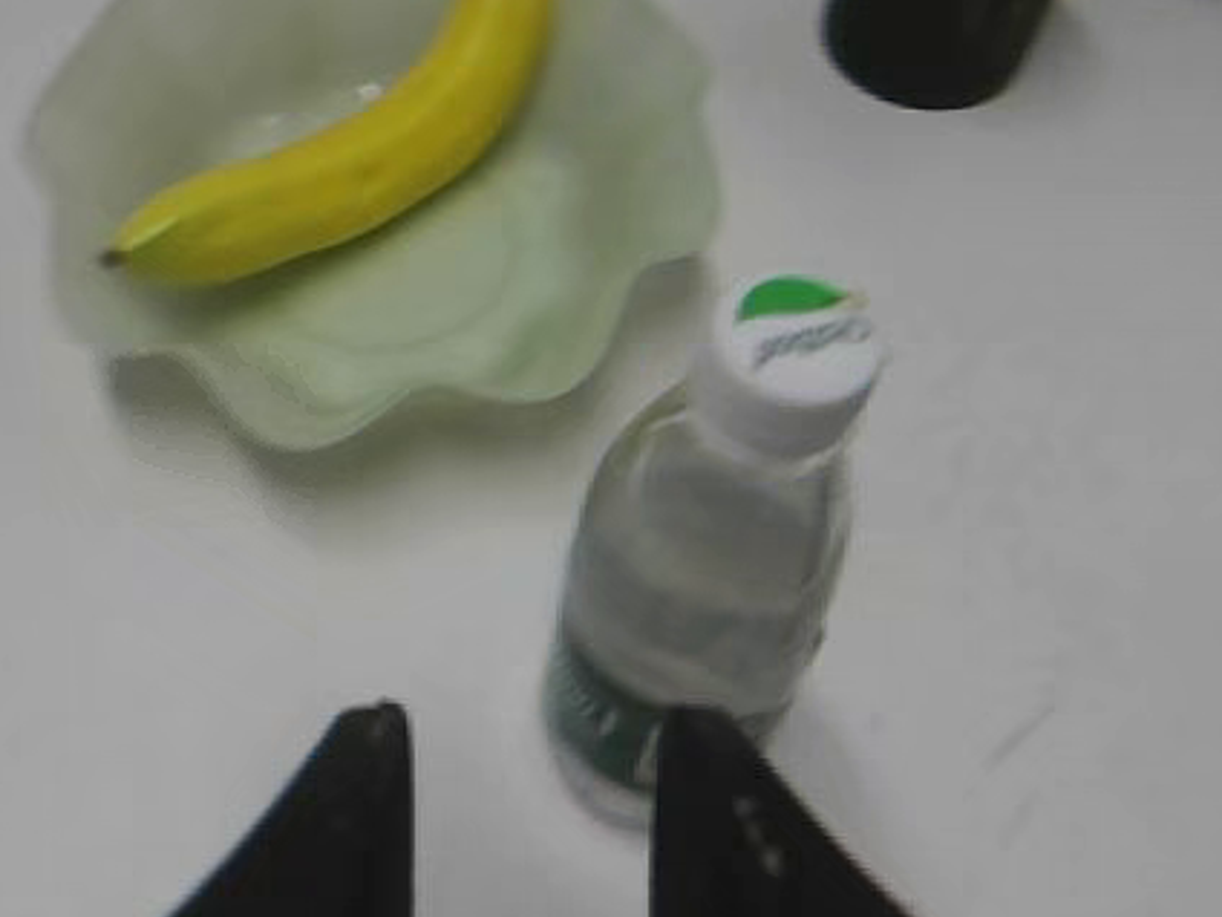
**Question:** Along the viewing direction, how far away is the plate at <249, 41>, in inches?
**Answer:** about 19.4 inches

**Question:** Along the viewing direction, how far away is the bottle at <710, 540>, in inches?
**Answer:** about 10.8 inches

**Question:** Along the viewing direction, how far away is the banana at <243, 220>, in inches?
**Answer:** about 16.9 inches

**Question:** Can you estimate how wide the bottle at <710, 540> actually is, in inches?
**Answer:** about 2.1 inches

